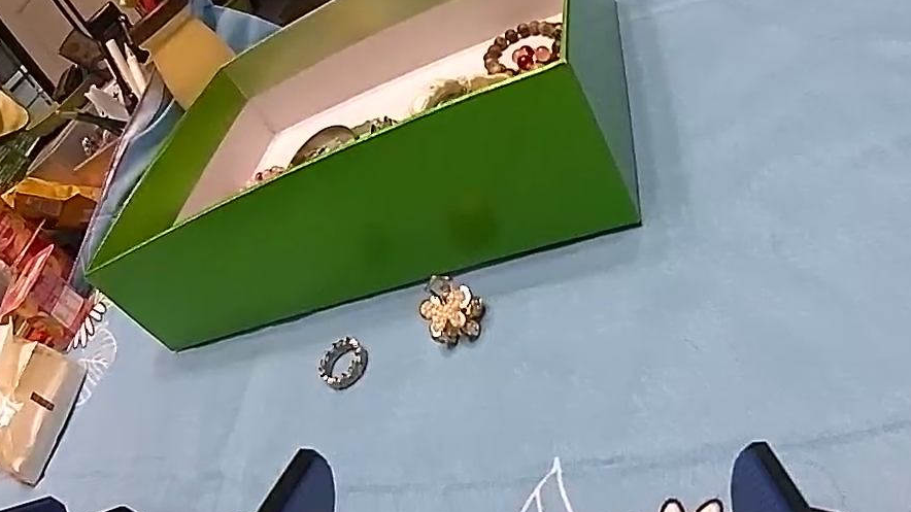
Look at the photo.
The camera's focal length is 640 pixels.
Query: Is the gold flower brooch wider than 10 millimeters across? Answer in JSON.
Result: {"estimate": true}
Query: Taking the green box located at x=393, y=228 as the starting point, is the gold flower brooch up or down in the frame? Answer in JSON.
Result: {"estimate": "down"}
